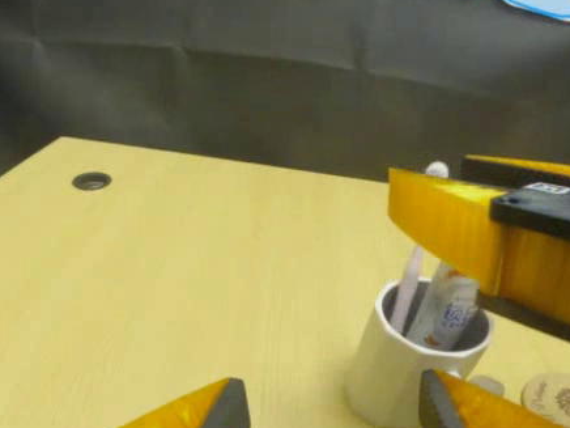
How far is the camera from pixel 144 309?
0.376 metres

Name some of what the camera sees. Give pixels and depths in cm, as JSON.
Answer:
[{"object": "round wooden coaster", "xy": [565, 401], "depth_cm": 29.9}]

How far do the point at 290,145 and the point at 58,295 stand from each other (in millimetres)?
493

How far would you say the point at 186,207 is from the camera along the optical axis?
0.563 metres

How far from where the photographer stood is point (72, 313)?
1.168 ft

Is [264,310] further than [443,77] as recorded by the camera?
No

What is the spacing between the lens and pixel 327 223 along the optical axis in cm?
57.0

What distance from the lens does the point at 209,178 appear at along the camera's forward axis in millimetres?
654

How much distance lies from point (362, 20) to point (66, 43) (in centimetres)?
58.0

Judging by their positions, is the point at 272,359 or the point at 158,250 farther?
the point at 158,250

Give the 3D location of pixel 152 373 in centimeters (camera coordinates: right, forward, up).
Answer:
(-11.1, 30.8, -14.7)

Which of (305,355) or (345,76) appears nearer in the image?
(305,355)

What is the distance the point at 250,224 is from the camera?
543 mm

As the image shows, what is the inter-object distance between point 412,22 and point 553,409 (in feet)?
2.164

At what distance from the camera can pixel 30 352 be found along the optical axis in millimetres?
303

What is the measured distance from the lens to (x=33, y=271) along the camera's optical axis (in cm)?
40.1

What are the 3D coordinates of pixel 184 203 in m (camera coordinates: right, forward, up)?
(-0.141, 0.574, 0.016)

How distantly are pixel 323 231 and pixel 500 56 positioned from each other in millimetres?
466
